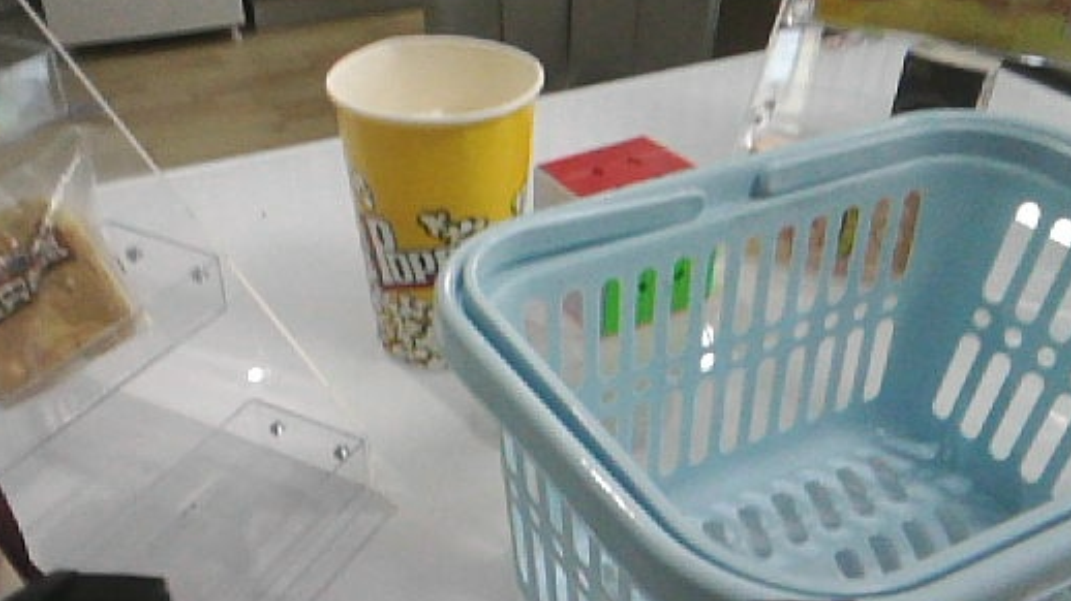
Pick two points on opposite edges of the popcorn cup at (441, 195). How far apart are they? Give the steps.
Real size: about 10.1 cm
Endpoints: (357, 213), (531, 177)
Apparent size = sqrt((531 - 357)^2 + (213 - 177)^2) = 178 px
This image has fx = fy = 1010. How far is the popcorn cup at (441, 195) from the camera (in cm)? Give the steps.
Distance = focal length * real size / apparent size = 1010 * 10.1 / 178 = 57.3 cm
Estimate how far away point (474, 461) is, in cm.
57.6
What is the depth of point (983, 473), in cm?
53.3
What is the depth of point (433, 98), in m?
0.59
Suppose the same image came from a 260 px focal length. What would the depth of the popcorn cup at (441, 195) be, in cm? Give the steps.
Distance = focal length * real size / apparent size = 260 * 10.1 / 178 = 14.8 cm
